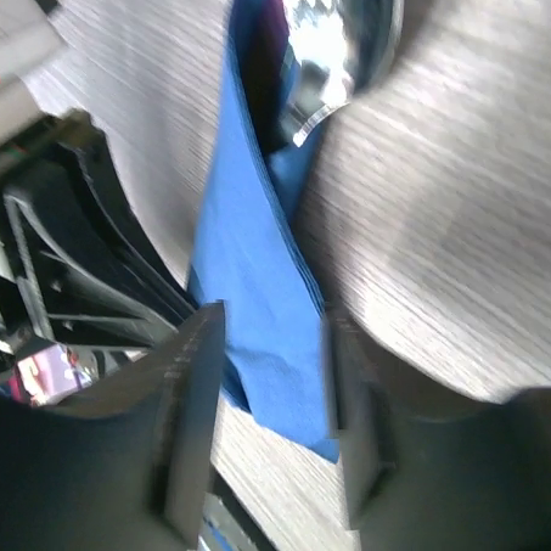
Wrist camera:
Input: find the forward offset of the spoon at column 342, row 10 from the fingertips along the gripper's pointing direction
1. 48 mm
2. 31 mm
Output: 1
Input: Hey, is the hand aimed at the spoon at column 342, row 10 to within about 30 mm?
1. Yes
2. No
Output: 2
Input: Check the distance from my fingertips to the napkin at column 249, row 265.
1. 126 mm
2. 51 mm
3. 80 mm
Output: 2
